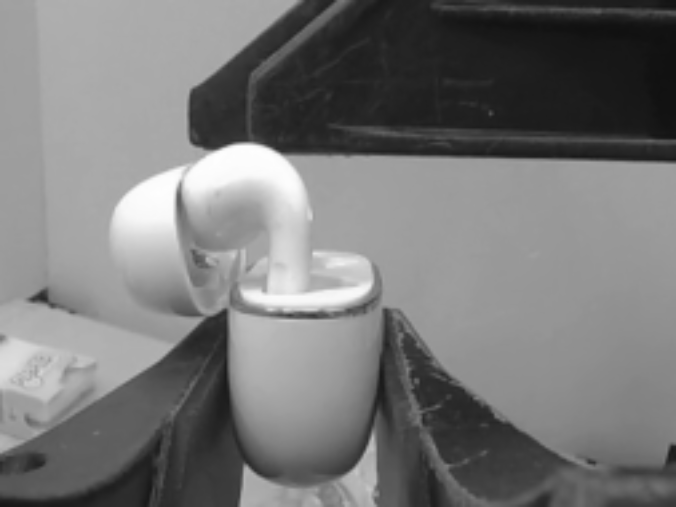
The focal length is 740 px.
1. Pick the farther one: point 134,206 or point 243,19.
Point 243,19, it's more distant.
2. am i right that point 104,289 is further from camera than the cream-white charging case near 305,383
Yes
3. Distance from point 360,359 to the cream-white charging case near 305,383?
About 9 mm.
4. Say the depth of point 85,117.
Approximately 828 mm.
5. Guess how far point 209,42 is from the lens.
I'd estimate 739 mm.
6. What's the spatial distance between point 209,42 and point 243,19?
I'd say 46 mm.
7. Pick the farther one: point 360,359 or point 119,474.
My answer is point 360,359.
